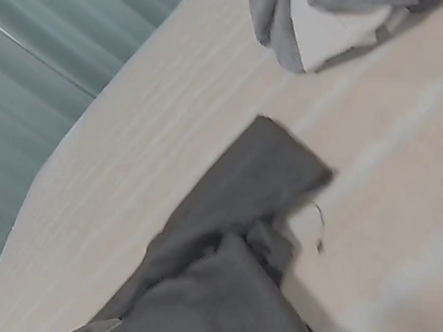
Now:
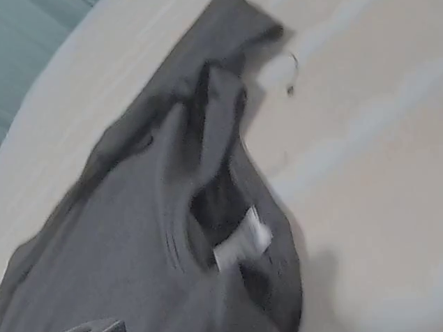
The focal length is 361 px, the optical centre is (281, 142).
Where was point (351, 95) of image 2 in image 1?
[379, 257]
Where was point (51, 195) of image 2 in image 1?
[75, 315]
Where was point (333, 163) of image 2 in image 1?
[369, 326]
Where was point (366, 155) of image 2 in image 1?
[400, 320]
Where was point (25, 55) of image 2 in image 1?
[27, 143]
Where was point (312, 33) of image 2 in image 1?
[334, 183]
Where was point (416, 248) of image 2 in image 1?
out of view
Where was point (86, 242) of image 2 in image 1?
out of view
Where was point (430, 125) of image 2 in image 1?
out of view
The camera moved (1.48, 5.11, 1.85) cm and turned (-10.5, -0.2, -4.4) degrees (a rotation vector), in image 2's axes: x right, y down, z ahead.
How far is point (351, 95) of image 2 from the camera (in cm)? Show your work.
Same point in image 1: (379, 257)
Lens distortion: small
With the camera's turn undone = (379, 257) rotated by (10.5, 0.2, 4.4) degrees = (370, 194)
Shift in y = 194 - 95 = 99 px
Pixels from centre = 194 - 142 = 52 px
Depth = (focal length * move down - pixels from centre * move ahead) / shift = (361 * 5.11 - 52 * 1.85) / 99 = (1844.71 - 96.2) / 99 = 1748.51 / 99 = 17.7 cm
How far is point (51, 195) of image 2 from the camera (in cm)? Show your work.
Same point in image 1: (75, 315)
Lens distortion: too large to triangulate
Estimated depth: about 37.2 cm
